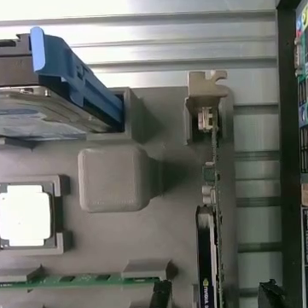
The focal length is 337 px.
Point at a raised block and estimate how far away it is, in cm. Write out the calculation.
Pixel: (112, 177)
Opposite edges: (79, 180), (149, 176)
Span in the image = √((149 − 79)² + (180 − 176)²) = 70 px
Real span ≈ 3.0 cm
Distance from the camera = focal length × real span / span in the image = 337 × 3.0 / 70 = 14.4 cm
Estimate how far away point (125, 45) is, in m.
0.288
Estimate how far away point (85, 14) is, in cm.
28.7
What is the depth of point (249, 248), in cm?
29.5
